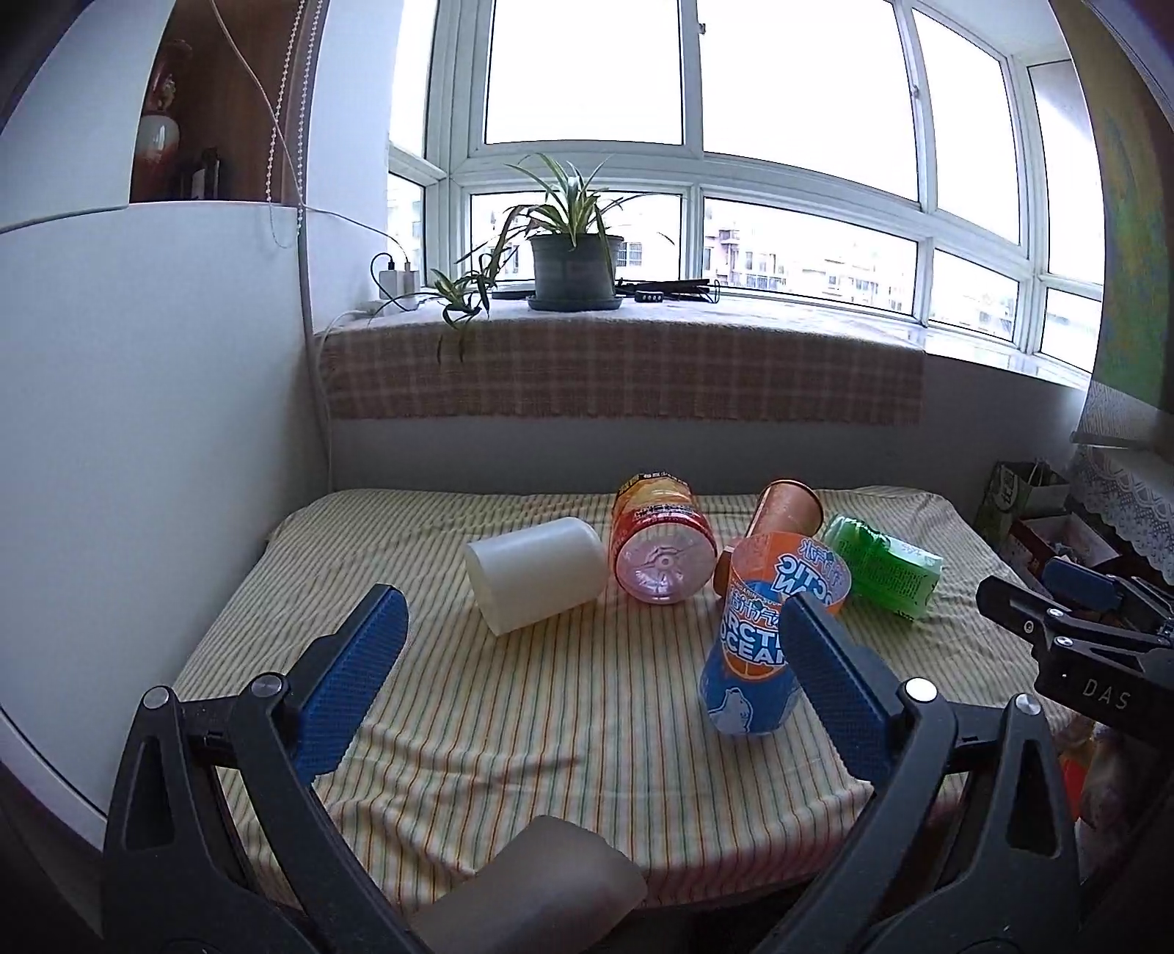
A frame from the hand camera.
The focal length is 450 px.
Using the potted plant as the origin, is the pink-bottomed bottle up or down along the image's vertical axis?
Down
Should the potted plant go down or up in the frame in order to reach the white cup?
Down
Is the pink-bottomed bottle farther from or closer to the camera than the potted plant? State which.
Closer
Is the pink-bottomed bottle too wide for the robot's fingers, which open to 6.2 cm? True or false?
True
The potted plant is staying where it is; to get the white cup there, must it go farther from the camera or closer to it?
Farther
